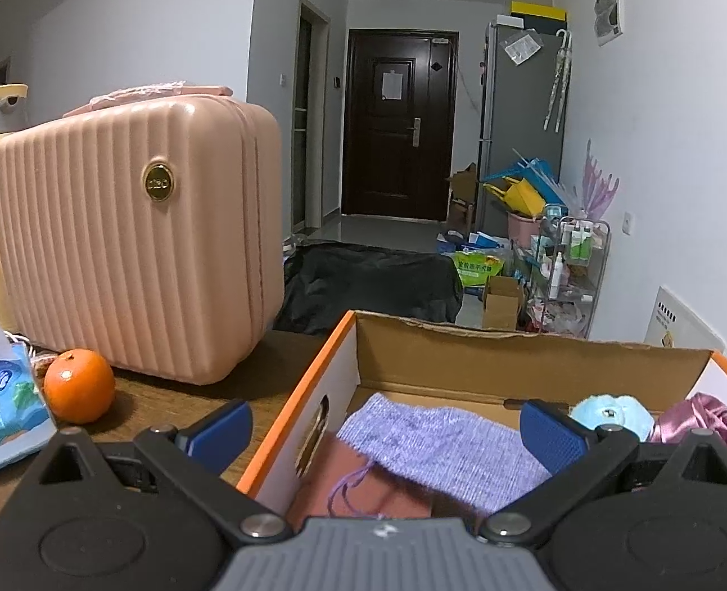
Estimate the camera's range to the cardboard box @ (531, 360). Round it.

31 cm

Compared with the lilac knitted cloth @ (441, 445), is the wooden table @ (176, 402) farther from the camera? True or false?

true

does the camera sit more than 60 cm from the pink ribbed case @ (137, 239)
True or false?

false

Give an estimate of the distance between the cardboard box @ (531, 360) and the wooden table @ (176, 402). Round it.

29 cm

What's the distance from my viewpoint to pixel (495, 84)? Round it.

240 cm

